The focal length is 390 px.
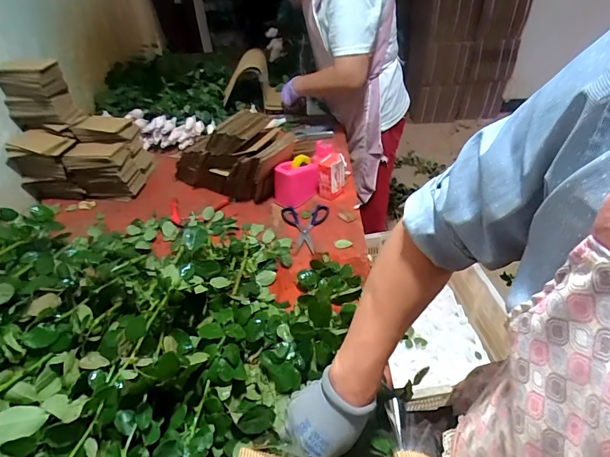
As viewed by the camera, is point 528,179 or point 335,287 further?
point 335,287

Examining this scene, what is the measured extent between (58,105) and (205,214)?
1.629 feet

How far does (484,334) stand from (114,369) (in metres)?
1.310

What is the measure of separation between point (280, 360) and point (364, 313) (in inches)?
10.16

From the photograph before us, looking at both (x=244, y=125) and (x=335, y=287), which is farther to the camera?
(x=244, y=125)

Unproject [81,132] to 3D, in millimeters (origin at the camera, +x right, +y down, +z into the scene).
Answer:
(-623, -266, 1092)

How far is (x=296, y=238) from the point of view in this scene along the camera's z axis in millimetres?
944

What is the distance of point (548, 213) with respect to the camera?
9.83 inches

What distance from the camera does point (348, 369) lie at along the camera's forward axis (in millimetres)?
466

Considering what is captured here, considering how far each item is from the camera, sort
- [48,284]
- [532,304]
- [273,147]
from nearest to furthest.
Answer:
[532,304] → [48,284] → [273,147]

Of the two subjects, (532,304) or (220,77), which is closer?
(532,304)

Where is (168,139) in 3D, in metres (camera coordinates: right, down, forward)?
(-0.463, -0.302, 1.329)

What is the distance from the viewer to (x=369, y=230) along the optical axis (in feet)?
5.362

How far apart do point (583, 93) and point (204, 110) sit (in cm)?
133.7

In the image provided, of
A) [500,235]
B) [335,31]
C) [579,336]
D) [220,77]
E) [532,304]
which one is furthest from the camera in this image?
[220,77]

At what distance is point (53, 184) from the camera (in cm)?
110.4

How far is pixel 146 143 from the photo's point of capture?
1267 millimetres

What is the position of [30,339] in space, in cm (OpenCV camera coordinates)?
(-36.2, 14.6, 51.6)

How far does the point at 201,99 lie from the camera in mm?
1447

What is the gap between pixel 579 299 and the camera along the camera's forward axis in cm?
21.9

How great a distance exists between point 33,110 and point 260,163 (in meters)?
0.638

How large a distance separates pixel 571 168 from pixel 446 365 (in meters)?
1.298

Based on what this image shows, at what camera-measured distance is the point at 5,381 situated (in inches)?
19.01
